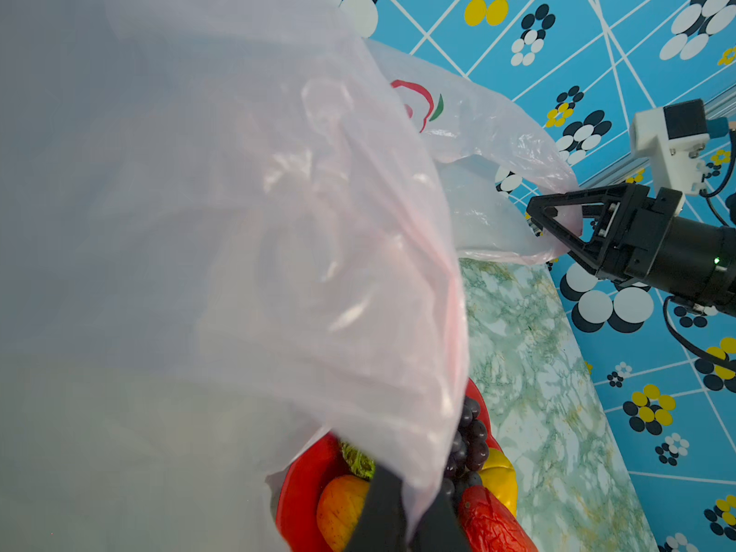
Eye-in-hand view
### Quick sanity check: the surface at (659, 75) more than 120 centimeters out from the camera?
No

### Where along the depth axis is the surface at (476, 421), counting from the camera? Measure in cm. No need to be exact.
~30 centimeters

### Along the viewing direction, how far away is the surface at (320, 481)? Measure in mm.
~268 millimeters

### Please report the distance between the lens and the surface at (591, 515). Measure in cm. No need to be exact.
~47 centimeters

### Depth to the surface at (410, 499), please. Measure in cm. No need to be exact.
~7 centimeters

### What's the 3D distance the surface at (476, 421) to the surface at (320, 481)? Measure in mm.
~151 millimeters

